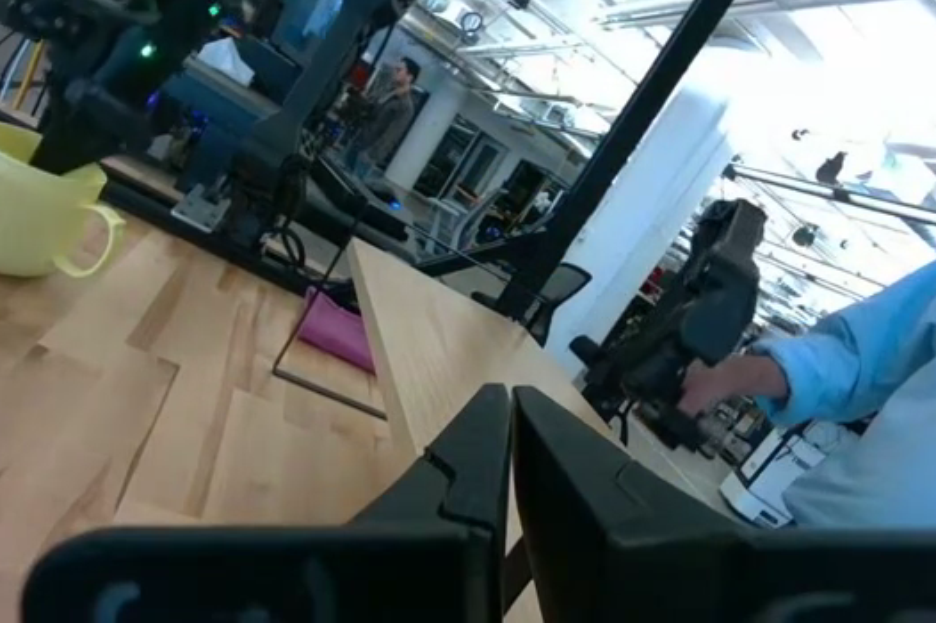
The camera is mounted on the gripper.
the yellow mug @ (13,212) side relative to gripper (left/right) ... left
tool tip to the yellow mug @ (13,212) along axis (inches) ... 11.7
